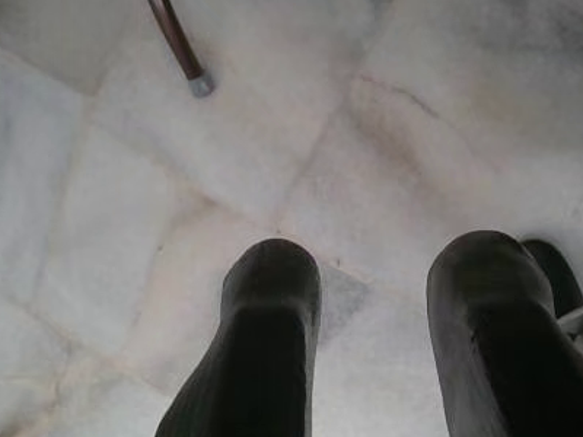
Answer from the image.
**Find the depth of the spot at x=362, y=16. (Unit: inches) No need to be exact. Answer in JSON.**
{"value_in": 24}

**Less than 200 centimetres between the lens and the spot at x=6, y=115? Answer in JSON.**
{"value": true}

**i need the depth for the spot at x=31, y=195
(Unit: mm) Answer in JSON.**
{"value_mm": 734}

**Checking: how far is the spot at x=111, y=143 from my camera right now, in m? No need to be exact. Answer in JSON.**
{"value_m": 0.70}

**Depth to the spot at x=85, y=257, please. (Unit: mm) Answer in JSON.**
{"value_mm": 720}

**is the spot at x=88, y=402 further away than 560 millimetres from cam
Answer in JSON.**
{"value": true}

